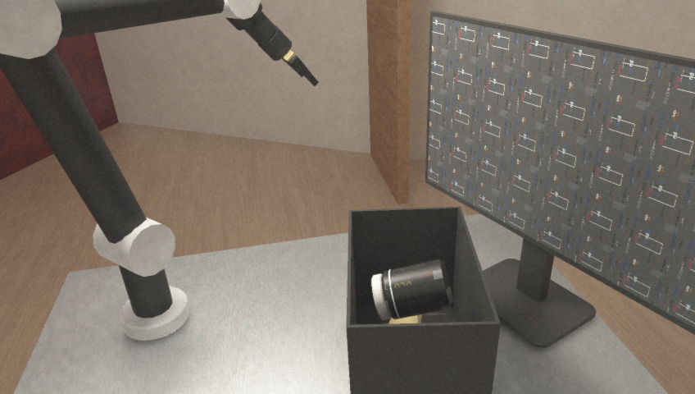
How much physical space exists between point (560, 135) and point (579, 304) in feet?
1.19

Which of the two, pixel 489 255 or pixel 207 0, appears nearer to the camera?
pixel 207 0

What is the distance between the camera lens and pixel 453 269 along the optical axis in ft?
3.29

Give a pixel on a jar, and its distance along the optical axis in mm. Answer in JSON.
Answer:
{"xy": [412, 290], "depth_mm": 765}

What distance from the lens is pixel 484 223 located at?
129.4 cm

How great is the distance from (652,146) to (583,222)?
0.18 metres

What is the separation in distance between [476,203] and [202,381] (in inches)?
24.28

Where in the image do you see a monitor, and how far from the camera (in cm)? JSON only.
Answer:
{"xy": [567, 165], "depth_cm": 85.4}

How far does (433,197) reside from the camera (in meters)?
2.76

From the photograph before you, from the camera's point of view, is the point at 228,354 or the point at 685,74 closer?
the point at 685,74

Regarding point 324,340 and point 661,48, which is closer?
point 324,340

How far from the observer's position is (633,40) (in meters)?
2.45

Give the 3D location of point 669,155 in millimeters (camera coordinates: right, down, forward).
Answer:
(434, -56, 710)

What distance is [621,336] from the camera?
72.43 inches

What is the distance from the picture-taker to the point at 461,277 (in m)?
0.93

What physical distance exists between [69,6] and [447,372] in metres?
0.73

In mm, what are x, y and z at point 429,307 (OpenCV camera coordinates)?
(120, 161, 769)

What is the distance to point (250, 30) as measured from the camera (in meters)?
1.12

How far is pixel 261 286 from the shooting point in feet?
3.68
